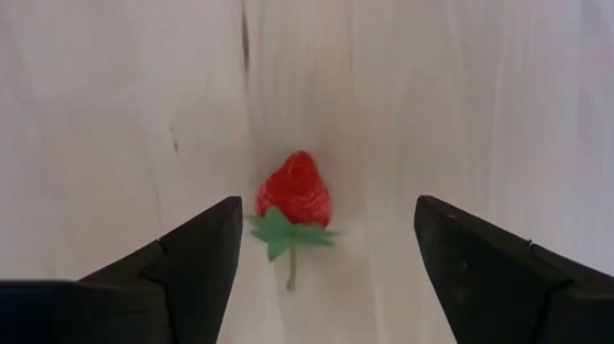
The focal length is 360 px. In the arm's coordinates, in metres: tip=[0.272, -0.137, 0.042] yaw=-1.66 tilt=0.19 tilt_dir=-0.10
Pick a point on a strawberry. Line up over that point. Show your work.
Strawberry: pixel (292, 217)
Going straight down, the gripper lands at: (313, 185)
Offset right in the image ≈ -0.008 m
Offset up in the image ≈ -0.012 m
Image right, in the arm's axes = (cos(yaw), sin(yaw)) = (cos(-1.66), sin(-1.66)) = (-0.089, -0.996)
Image up, in the arm's axes = (-sin(yaw), cos(yaw)) = (0.996, -0.089)
Move = offset right × image right + offset up × image up = -0.008 × (-0.089, -0.996) + (-0.012) × (0.996, -0.089) = (-0.011, 0.009) m
Goal = tip + move = (0.272, -0.137) + (-0.011, 0.009) = (0.261, -0.128) m
Distance to move = √((-0.011)² + 0.009²) = 0.014 m
Lined up already (within 0.02 m)? 0.014 < 0.02, so yes
